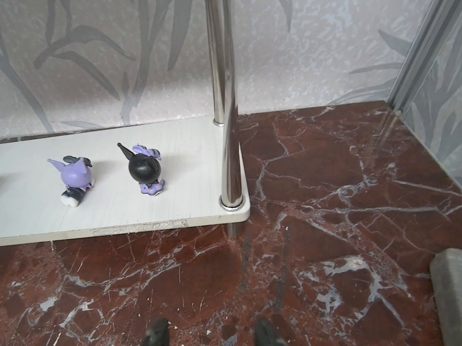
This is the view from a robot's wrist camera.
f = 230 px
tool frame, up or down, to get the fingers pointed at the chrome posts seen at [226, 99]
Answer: up
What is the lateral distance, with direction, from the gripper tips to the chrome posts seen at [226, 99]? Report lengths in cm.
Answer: 1.1 centimetres right
